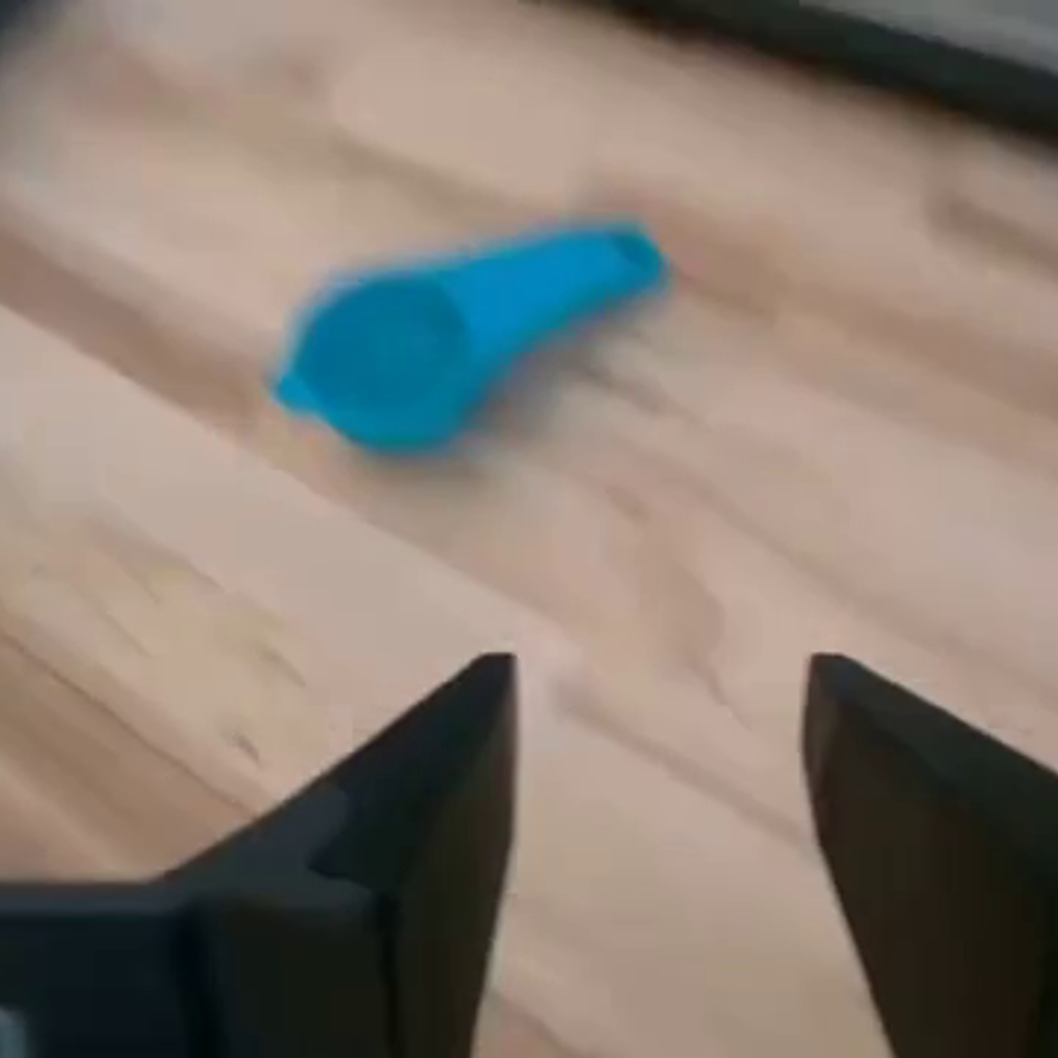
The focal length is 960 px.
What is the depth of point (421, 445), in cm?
31.6
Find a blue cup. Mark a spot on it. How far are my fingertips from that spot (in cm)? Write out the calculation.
Where the fingertips would meet: at (675, 702), depth ≈ 10.9 cm
Blue cup: at (424, 327), depth ≈ 32.1 cm
Ahead = object depth - fingertip depth = 32.1 - 10.9 = 21.2 cm
Right of the fingertips ≈ -6.4 cm
Down from the fingertips ≈ -9.0 cm
Straight-line distance = sqrt(ahead^2 + right^2 + down^2) = sqrt(21.2^2 + (-6.4)^2 + (-9.0)^2) = 23.9 cm
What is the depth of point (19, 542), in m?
0.344
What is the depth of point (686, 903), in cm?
26.0
